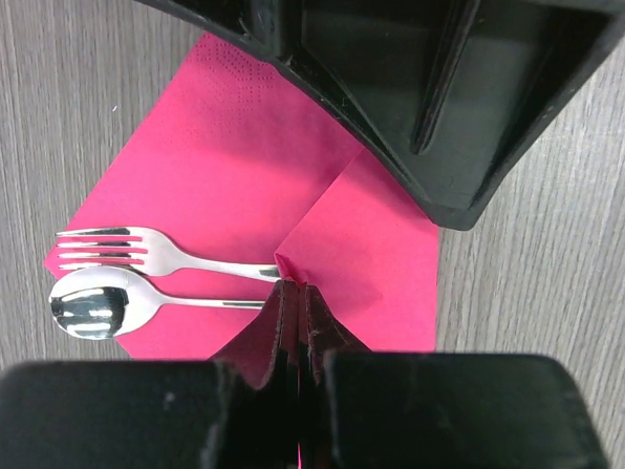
Q1. how about the surface at (163, 167), is it farther than 300 mm from the camera
A1. no

Q2. How far is the surface at (159, 222) away from the surface at (220, 184)? Measure in millimeters. Digits only.
A2. 36

Q3. Which object has the greater depth, the surface at (220, 184) or the surface at (13, 341)?
A3. surface at (13, 341)

Q4. Identify whichever of the surface at (268, 13) and the surface at (275, 113) lies farther from the camera.
A4. surface at (275, 113)

Q5. How far away from the viewer does the surface at (159, 222) sit? Measure in millimeters. Digits only.
A5. 187

Q6. Can you tell how far the surface at (90, 142) is from the camera? Measure in millimeters. Digits only.
A6. 188

Q7. Any idea how far the surface at (268, 13) is from the surface at (13, 341)? Measure in millimeters. Digits only.
A7. 240

